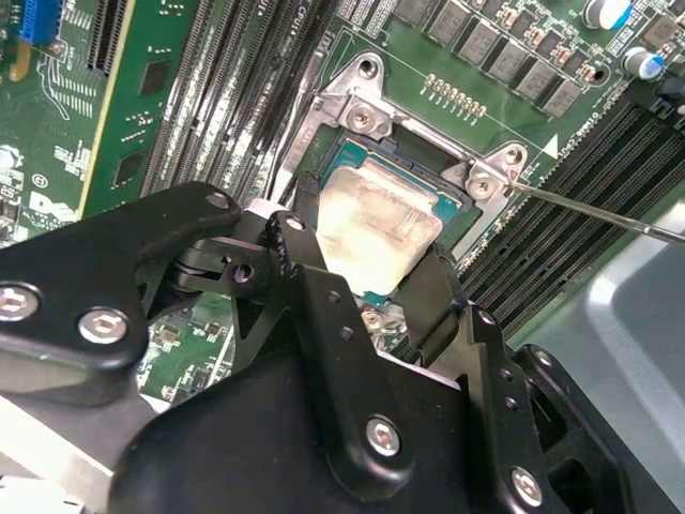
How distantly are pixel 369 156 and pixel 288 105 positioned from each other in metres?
0.030

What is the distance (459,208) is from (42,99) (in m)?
0.140

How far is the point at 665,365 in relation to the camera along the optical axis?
135mm

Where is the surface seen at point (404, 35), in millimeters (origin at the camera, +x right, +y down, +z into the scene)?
(18, -62, 120)

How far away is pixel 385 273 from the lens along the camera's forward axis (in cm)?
15.3

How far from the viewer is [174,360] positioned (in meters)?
0.201

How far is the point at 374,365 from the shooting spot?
75mm

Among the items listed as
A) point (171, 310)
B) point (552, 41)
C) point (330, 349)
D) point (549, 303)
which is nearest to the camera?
point (330, 349)

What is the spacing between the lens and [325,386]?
2.64 inches

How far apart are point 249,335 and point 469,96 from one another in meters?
0.095

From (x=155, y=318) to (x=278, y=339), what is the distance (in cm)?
2.7

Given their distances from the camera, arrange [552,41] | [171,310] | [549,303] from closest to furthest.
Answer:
1. [171,310]
2. [552,41]
3. [549,303]

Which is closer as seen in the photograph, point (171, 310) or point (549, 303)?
point (171, 310)

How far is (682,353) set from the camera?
0.132m

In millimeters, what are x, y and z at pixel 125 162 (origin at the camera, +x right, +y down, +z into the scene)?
(-63, -27, 123)

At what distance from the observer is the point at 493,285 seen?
17.0cm

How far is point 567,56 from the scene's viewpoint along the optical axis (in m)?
0.122

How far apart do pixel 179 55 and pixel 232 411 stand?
10.3 cm

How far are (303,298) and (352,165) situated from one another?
0.067 meters

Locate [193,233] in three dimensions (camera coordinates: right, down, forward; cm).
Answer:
(-3.2, -0.5, 9.2)

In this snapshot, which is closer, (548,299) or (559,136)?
(559,136)

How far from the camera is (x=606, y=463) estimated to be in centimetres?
8.6

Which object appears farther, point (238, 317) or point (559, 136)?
point (559, 136)
